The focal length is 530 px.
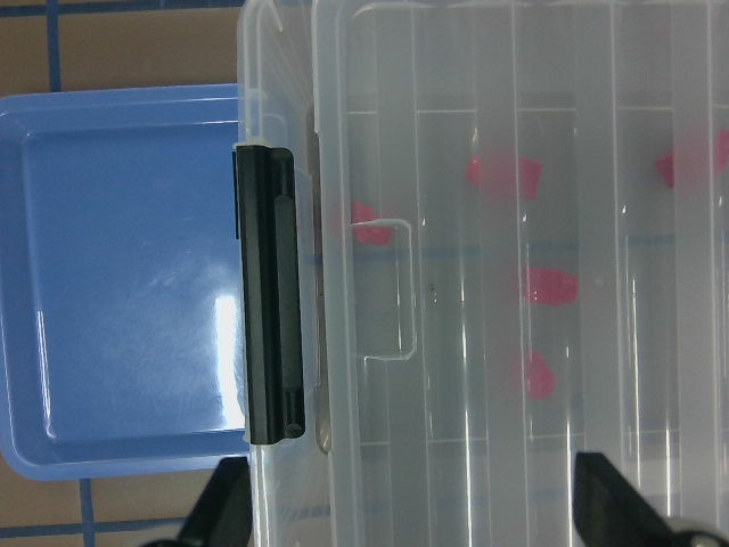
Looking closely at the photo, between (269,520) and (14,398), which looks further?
(14,398)

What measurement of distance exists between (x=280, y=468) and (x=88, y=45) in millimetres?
404

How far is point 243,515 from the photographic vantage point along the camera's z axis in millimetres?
138

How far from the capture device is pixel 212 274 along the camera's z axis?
46.7cm

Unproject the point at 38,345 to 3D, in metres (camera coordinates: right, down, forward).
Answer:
(-0.291, 0.064, 0.462)

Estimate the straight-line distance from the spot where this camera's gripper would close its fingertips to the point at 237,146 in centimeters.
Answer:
18.7

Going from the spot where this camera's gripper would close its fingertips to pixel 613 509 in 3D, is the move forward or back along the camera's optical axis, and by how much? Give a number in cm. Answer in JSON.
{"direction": "back", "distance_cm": 3.9}

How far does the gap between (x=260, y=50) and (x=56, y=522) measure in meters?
0.455

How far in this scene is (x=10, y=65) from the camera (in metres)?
0.458

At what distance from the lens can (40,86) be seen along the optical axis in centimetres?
45.9

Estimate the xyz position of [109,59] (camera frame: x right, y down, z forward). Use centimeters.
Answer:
(-22.8, -18.7, 46.1)

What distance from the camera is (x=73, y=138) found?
1.509 ft

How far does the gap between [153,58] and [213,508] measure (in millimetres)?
448

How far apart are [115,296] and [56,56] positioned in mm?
217

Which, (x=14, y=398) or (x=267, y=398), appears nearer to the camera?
(x=267, y=398)

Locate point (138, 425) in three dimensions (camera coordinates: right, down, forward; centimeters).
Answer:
(-20.7, 13.7, 47.0)

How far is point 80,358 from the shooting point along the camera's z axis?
18.35 inches

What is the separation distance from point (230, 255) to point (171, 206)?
67 millimetres

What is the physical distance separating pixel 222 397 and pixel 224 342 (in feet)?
0.161

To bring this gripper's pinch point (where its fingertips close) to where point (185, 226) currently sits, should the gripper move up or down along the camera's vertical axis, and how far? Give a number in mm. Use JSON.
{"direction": "up", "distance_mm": 99}

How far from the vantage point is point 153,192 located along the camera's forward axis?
46.4 cm

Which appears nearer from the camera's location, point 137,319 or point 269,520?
point 269,520

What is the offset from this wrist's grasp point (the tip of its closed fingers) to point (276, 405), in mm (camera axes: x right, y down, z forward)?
(-61, 12, 119)

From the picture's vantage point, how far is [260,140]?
10.94 inches

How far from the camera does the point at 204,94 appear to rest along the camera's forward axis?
434 millimetres
